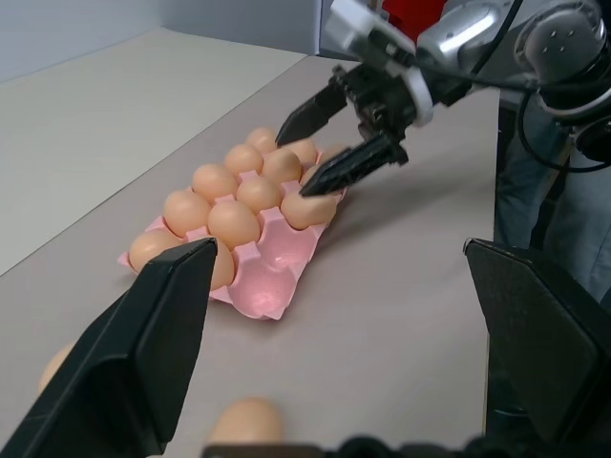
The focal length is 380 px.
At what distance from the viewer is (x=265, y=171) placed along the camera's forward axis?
36.6 cm

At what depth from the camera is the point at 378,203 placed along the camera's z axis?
396 mm

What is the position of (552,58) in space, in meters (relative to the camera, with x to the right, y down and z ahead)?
(0.182, -0.128, 0.271)

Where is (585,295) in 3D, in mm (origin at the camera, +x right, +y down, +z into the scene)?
(52, 12, 69)

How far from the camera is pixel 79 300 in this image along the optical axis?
0.287m

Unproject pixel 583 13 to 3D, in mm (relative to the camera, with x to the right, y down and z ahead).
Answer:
(191, -150, 252)

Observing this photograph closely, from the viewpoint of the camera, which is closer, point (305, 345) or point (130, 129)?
point (305, 345)

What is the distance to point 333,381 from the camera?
0.809ft

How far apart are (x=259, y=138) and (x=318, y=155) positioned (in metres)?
0.067

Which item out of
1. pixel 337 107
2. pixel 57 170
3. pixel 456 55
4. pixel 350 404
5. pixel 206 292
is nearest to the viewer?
pixel 206 292

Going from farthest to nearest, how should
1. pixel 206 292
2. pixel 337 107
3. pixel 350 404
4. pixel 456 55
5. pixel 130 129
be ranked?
1. pixel 130 129
2. pixel 337 107
3. pixel 456 55
4. pixel 350 404
5. pixel 206 292

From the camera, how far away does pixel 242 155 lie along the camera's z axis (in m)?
0.375

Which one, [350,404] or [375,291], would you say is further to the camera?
[375,291]

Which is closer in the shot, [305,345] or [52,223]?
[305,345]

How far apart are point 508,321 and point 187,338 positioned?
2.81 inches

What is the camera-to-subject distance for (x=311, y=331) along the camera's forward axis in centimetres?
27.5

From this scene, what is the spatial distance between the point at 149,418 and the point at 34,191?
16.57 inches

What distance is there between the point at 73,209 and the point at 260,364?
0.842 ft

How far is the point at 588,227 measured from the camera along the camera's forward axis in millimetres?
665

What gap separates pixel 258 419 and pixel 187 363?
13.9cm

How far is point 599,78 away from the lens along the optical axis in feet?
0.881

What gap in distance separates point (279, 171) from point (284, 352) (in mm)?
175

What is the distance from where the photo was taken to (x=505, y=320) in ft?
0.280
